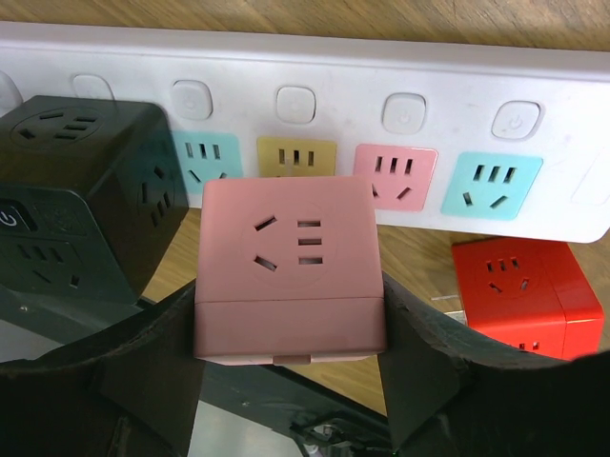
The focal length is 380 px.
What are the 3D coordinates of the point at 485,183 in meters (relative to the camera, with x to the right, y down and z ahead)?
(0.079, -0.021, 0.165)

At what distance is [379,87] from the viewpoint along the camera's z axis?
0.460 ft

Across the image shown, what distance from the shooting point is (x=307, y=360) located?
0.380 feet

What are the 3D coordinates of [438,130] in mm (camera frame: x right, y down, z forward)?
(53, -40, 150)

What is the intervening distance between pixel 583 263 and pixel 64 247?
0.278 meters

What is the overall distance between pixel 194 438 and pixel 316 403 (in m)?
0.233

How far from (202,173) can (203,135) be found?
0.069 ft

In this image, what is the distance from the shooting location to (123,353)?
7.6cm

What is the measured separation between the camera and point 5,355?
0.406 metres

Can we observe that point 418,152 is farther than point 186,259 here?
No

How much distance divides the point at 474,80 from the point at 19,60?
0.176 m

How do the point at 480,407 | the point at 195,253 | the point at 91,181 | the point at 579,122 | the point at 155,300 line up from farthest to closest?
the point at 155,300
the point at 195,253
the point at 579,122
the point at 91,181
the point at 480,407

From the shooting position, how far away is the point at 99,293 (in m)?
0.146

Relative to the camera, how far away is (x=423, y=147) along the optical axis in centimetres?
15.6

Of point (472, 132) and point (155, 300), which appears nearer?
point (472, 132)

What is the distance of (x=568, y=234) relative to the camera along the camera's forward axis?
17.9 cm

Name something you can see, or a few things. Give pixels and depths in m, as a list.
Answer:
- yellow socket [296,155]: 0.169 m
- pink cube plug [291,276]: 0.117 m

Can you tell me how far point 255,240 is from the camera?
0.403 feet
